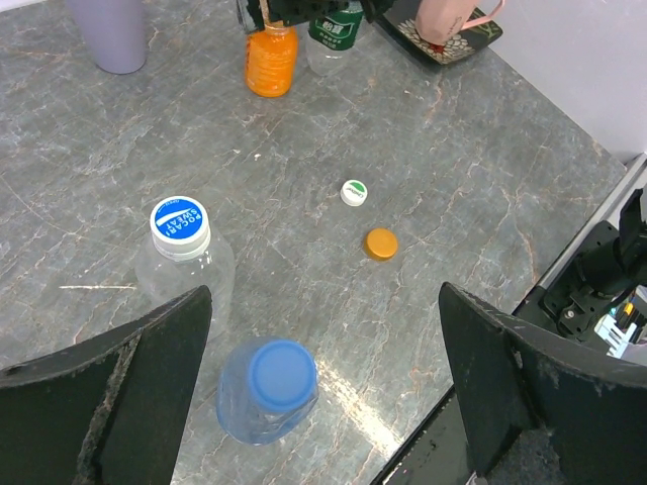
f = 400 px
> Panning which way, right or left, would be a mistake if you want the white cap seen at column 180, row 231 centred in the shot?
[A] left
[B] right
B
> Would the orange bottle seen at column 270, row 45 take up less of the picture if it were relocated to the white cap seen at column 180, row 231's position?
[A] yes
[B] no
B
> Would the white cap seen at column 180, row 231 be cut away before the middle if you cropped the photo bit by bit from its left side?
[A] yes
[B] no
A
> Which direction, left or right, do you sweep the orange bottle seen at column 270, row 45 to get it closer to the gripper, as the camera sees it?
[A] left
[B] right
B
